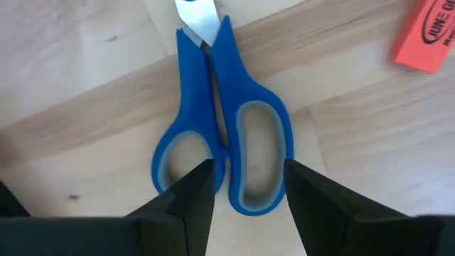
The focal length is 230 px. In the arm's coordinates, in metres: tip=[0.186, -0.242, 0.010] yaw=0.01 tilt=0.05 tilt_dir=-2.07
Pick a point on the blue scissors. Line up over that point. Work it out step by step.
Blue scissors: pixel (244, 94)
Where the gripper would land: (249, 158)
Error right in the image ≈ -0.004 m
Error up in the image ≈ 0.034 m
Image right, in the arm's axes = (cos(yaw), sin(yaw)) = (cos(0.01), sin(0.01)) = (1.000, 0.010)
Image up, in the arm's axes = (-sin(yaw), cos(yaw)) = (-0.010, 1.000)
Move = error right × image right + error up × image up = -0.004 × (1.000, 0.010) + 0.034 × (-0.010, 1.000) = (-0.004, 0.034) m
Target = tip + move = (0.186, -0.242) + (-0.004, 0.034) = (0.182, -0.208) m
Length of the move = √((-0.004)² + 0.034²) = 0.034 m
Lined up to begin with (within 0.02 m)? 0.034 ≥ 0.02, so no
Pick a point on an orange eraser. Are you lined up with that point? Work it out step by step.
Orange eraser: pixel (421, 50)
Where the gripper would land: (249, 158)
Error right in the image ≈ 0.079 m
Error up in the image ≈ 0.053 m
Image right, in the arm's axes = (cos(yaw), sin(yaw)) = (cos(0.01), sin(0.01)) = (1.000, 0.010)
Image up, in the arm's axes = (-sin(yaw), cos(yaw)) = (-0.010, 1.000)
Move = error right × image right + error up × image up = 0.079 × (1.000, 0.010) + 0.053 × (-0.010, 1.000) = (0.078, 0.054) m
Target = tip + move = (0.186, -0.242) + (0.078, 0.054) = (0.264, -0.188) m
Length of the move = √(0.078² + 0.054²) = 0.095 m
Lined up (within 0.02 m)? 0.095 ≥ 0.02, so no
